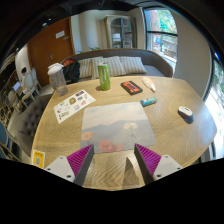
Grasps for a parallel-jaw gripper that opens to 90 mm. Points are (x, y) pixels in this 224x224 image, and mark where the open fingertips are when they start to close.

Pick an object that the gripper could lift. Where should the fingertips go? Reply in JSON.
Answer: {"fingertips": [[142, 98], [152, 107]]}

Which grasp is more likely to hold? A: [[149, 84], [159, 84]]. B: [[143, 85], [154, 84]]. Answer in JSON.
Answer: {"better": "B", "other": "finger_hits_object"}

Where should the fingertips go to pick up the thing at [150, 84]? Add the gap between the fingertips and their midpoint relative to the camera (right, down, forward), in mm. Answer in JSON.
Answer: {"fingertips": [[145, 86], [154, 86]], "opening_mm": 68, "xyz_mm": [236, -155, 487]}

